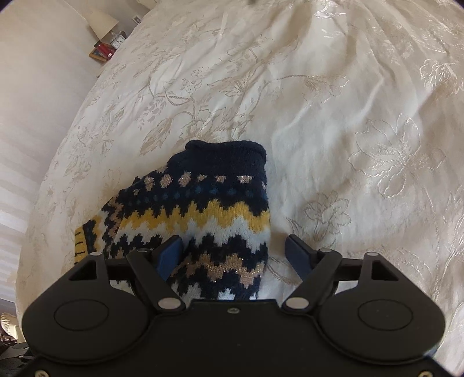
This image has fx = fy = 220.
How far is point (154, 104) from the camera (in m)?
0.289
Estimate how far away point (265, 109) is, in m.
0.183
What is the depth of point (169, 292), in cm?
6.2
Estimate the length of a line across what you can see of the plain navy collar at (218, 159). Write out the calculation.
Real size ≈ 2.3 cm
Opposite edges: (216, 175), (221, 142)
Apparent size = √((221 − 216)² + (175 − 142)²) = 33 px
